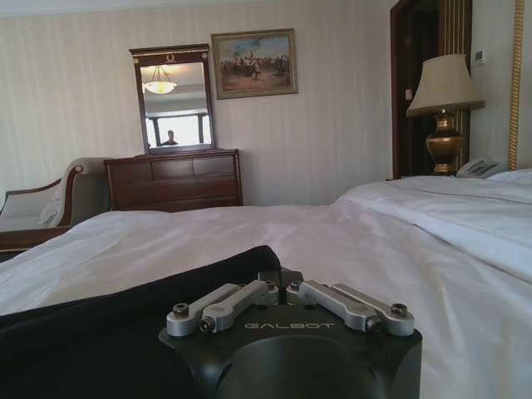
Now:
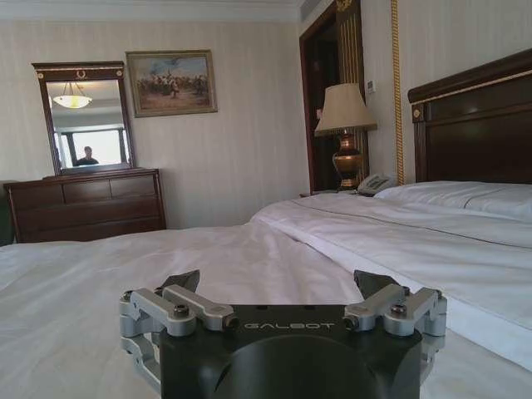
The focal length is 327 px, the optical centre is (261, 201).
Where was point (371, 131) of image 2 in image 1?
[476, 110]
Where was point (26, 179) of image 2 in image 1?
[120, 157]
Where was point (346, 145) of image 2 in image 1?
[443, 125]
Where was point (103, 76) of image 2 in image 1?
[190, 59]
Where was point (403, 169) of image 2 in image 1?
[516, 153]
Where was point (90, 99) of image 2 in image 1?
[175, 85]
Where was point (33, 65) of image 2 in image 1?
[130, 51]
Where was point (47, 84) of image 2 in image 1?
[141, 69]
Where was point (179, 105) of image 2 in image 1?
[260, 87]
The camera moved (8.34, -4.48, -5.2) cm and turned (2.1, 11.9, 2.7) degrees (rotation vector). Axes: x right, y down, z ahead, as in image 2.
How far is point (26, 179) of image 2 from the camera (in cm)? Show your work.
In image 1: (120, 157)
Lens distortion: small
Without the rotation = (120, 157) rotated by (-2.1, -11.9, -2.7) degrees = (29, 174)
Parallax in y = 174 - 179 = -5 px, too small to triangulate
Depth: about 293.7 cm
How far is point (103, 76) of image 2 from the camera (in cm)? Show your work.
In image 1: (190, 59)
Lens distortion: small
Without the rotation = (190, 59) rotated by (-2.1, -11.9, -2.7) degrees = (109, 69)
Parallax in y = 69 - 76 = -7 px, too small to triangulate
Depth: about 297.3 cm
